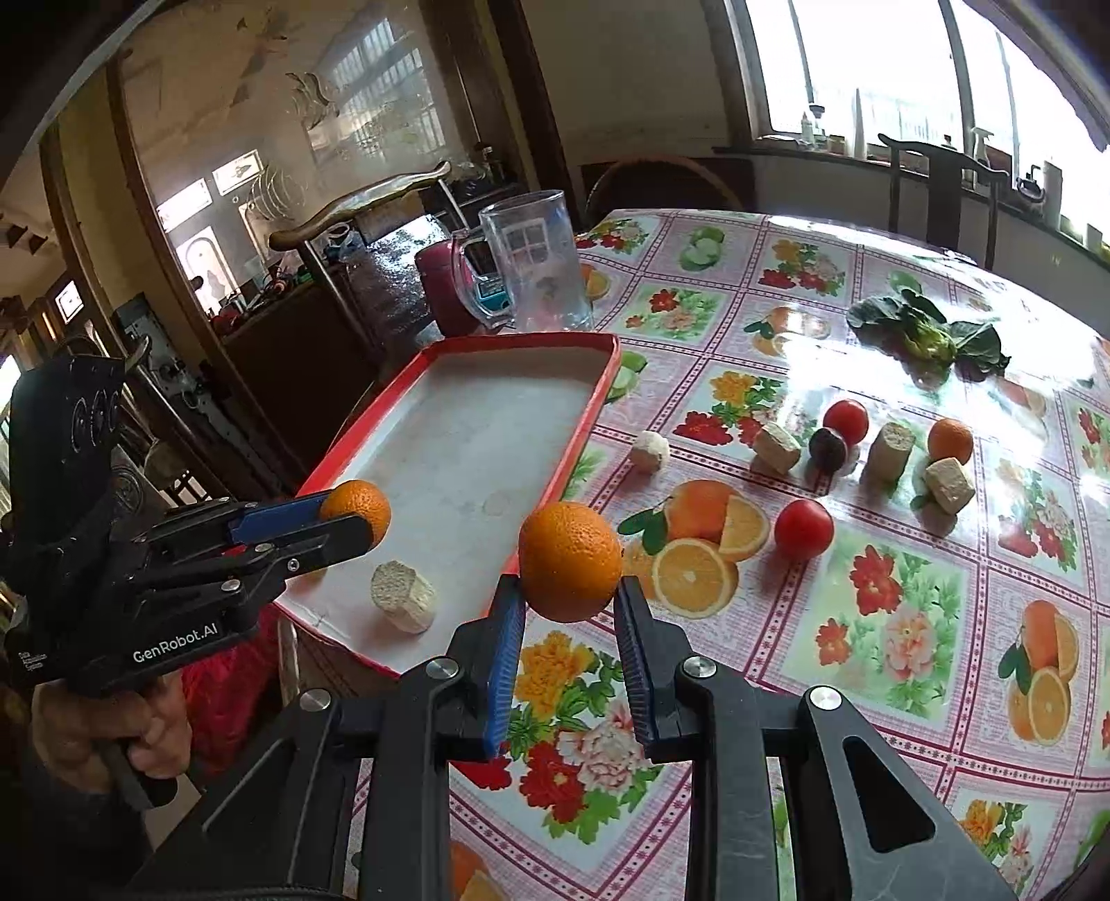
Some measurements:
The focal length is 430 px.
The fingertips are eight centimetres off the work surface.
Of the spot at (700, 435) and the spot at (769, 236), the spot at (769, 236) is higher.
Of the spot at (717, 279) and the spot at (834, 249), the spot at (834, 249) is higher.
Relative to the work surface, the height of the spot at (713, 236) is five centimetres.
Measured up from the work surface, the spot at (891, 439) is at three centimetres.
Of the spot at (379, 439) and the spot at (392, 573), the spot at (392, 573) is higher.
